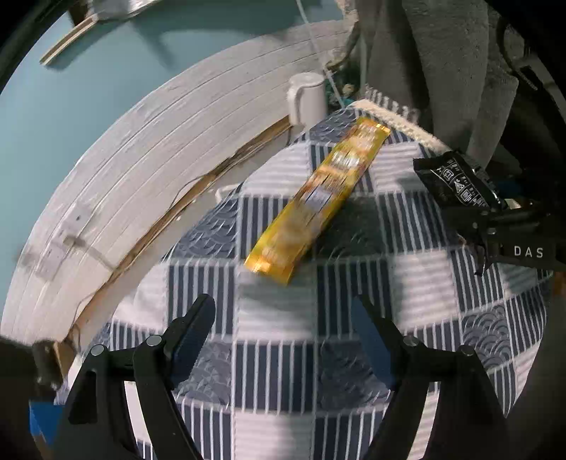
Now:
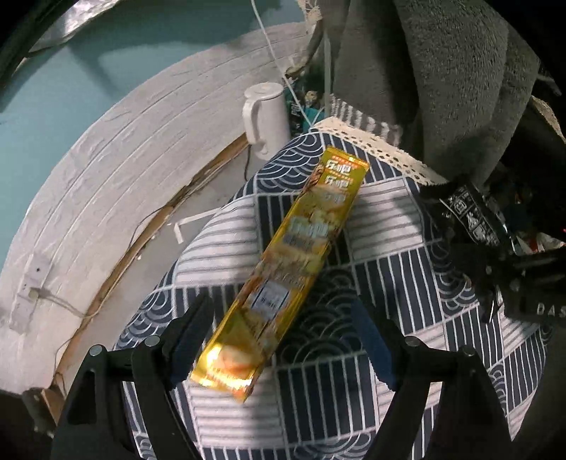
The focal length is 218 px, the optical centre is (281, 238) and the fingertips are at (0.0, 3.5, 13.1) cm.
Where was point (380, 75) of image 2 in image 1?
[402, 71]
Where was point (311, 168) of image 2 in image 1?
[347, 129]
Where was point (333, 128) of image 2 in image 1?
[365, 106]
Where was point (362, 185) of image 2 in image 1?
[384, 144]
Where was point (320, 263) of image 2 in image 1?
[351, 187]
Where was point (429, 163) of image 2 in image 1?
[438, 136]
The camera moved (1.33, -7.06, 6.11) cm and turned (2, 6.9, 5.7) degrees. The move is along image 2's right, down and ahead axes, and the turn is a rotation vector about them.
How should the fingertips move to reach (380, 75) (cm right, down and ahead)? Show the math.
In image 1: (402, 71)
Lens distortion: too large to triangulate
Depth by eye ≈ 16.8 cm
Right of the camera ≈ 10.7 cm
Down from the camera ≈ -17.7 cm
Offset = (right, down, depth) − fingertips = (10.7, -17.7, 16.8) − (0.0, 3.5, 13.1) = (10.7, -21.2, 3.7) cm
If I closed now, would that point be between the fingertips? no
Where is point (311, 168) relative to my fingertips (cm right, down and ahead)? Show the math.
In image 1: (347, 129)
Lens distortion: too large to triangulate
Depth by eye ≈ 20.6 cm
Right of the camera ≈ 2.9 cm
Down from the camera ≈ -6.9 cm
Offset = (right, down, depth) − fingertips = (2.9, -6.9, 20.6) − (0.0, 3.5, 13.1) = (2.9, -10.4, 7.5) cm
If I closed now, would that point be between the fingertips? no
